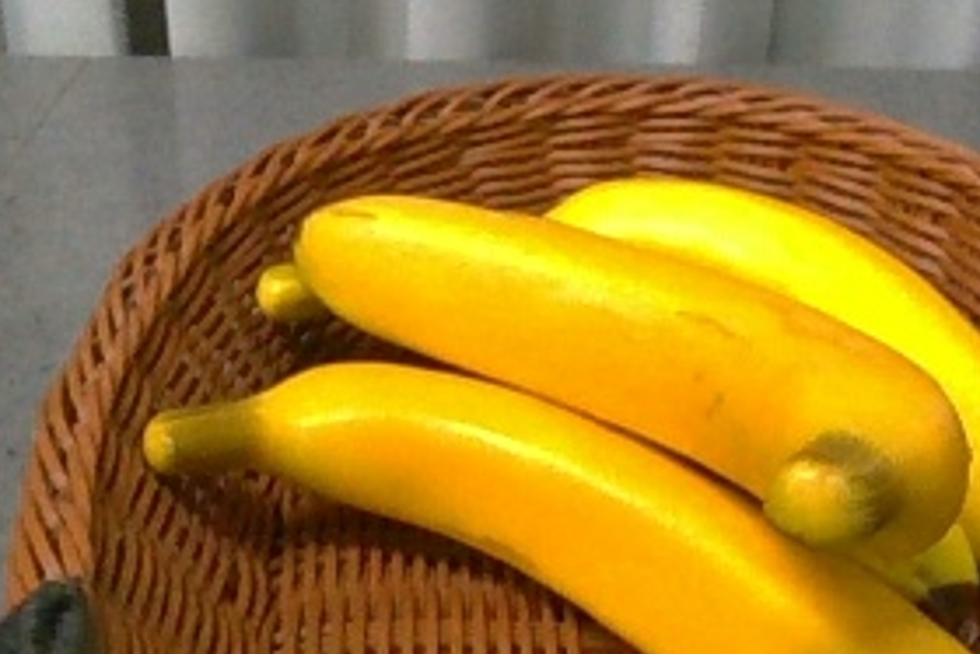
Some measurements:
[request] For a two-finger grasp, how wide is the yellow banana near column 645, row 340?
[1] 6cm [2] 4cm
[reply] 2
